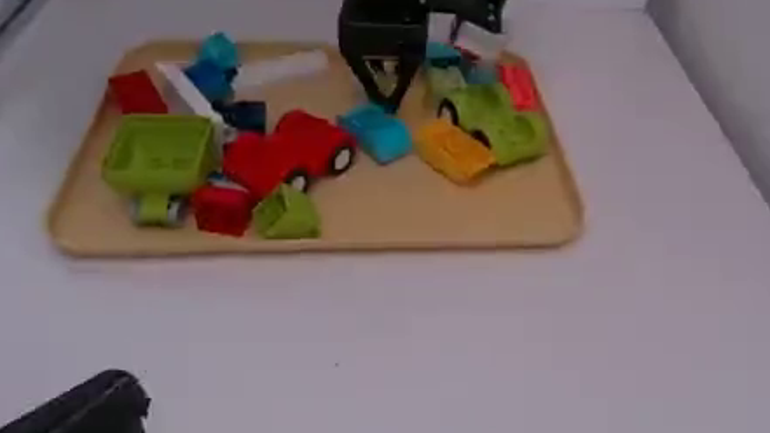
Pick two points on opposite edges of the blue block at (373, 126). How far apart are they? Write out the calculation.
Physical span ≈ 5.7 cm
Endpoints: (357, 110), (404, 157)
Span in the image = √((404 − 357)² + (157 − 110)²) = 66 px
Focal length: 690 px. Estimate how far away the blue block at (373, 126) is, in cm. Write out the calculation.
Depth = focal length × physical span ÷ span in the image = 690 × 5.7 ÷ 66 = 59.6 cm
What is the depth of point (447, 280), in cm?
47.0
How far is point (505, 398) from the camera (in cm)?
40.3
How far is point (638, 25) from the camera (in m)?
0.811
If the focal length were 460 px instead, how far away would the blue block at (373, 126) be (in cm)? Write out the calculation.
Depth = focal length × physical span ÷ span in the image = 460 × 5.7 ÷ 66 = 39.7 cm
